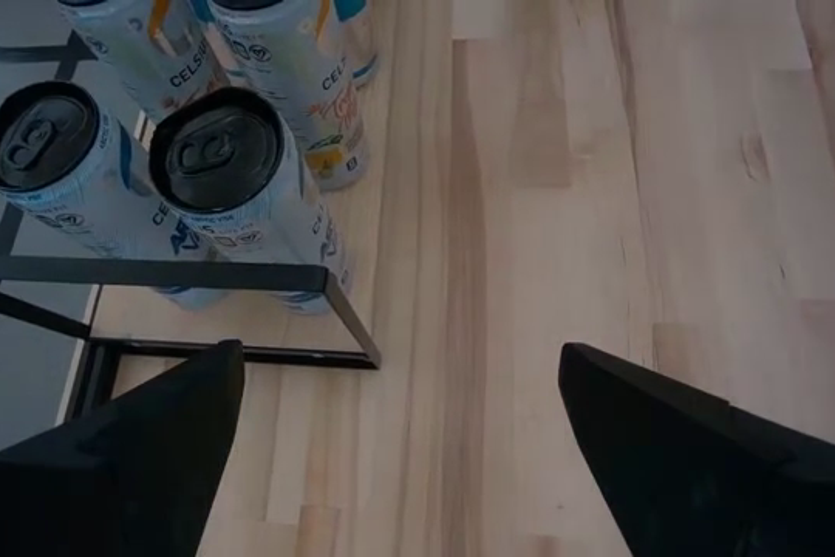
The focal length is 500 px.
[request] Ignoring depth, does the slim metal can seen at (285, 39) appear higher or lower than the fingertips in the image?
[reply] Higher.
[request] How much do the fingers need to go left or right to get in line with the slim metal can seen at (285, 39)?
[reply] 50 mm to the left.
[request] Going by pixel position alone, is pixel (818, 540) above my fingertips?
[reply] No.
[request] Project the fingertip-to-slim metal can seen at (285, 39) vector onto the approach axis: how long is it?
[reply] Approximately 155 mm.
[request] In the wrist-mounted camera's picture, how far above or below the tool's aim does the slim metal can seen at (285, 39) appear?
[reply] 83 mm up.
